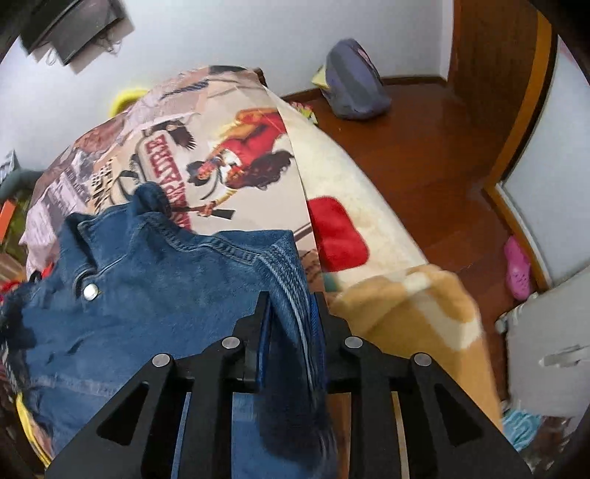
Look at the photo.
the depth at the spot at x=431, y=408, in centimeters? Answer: About 4.1 centimeters from the camera.
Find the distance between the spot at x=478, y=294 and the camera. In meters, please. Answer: It's 0.577 meters away.
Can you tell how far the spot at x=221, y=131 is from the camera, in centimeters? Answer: I'd estimate 33.6 centimeters.
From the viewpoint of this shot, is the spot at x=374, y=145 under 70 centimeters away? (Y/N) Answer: N
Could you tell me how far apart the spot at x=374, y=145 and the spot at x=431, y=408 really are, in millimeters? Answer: About 1100 millimeters.
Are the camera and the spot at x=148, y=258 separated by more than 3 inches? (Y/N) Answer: Y
